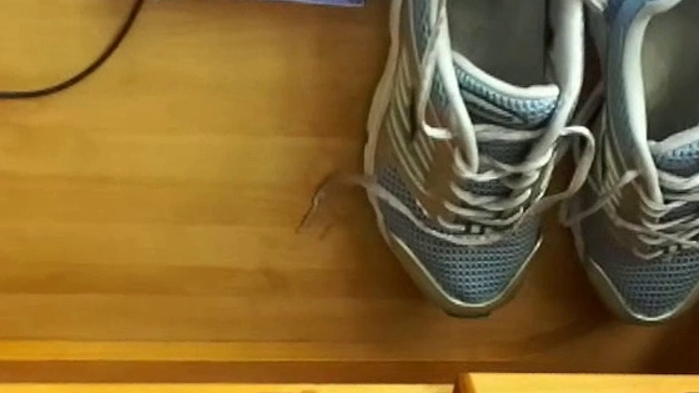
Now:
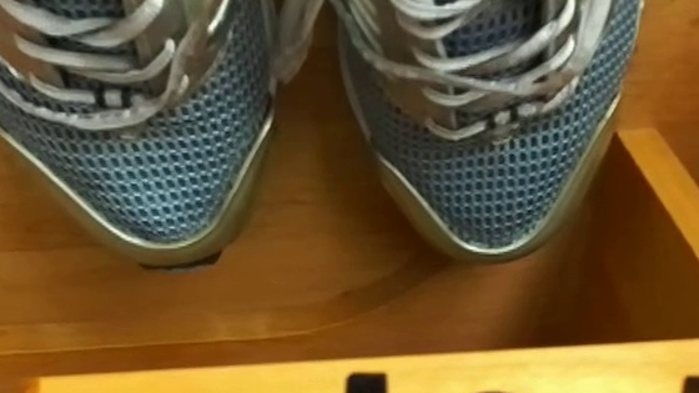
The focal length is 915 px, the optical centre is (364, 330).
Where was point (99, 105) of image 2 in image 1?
[466, 232]
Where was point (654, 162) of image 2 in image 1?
out of view
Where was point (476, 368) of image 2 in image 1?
[674, 382]
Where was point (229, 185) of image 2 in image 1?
[513, 274]
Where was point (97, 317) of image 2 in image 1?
[380, 341]
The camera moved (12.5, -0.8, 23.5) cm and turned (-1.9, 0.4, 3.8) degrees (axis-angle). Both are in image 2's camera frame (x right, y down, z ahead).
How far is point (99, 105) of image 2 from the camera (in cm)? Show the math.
In image 1: (466, 232)
Lens distortion: small
Without the rotation = (466, 232) rotated by (1.9, -0.4, -3.8) degrees = (452, 195)
Parallax in x = 452 - 99 = 353 px
Pixels from centre = 452 - 364 = 88 px
Depth = (focal length · move right - pixels from centre · move ahead) / parallax = (915 · 12.5 - 88 · 23.5) / 353 = (11437.5 - 2068) / 353 = 9369.5 / 353 = 26.5 cm
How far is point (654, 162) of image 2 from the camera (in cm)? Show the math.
In image 1: out of view, so can't triangulate
Depth by eye ≈ 34.5 cm
